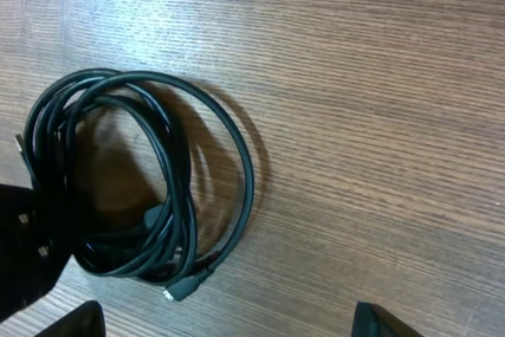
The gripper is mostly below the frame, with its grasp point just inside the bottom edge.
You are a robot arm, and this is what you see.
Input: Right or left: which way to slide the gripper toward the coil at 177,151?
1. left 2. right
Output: 1
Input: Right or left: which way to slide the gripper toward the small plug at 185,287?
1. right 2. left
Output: 2
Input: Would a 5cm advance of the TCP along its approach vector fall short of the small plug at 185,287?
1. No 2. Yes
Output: 2
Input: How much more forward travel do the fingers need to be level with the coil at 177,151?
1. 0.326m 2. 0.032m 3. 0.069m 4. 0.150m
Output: 4
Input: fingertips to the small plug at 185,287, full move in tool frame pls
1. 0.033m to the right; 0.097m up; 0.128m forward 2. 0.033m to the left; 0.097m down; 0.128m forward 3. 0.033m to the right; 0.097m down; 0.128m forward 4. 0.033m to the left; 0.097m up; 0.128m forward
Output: 2
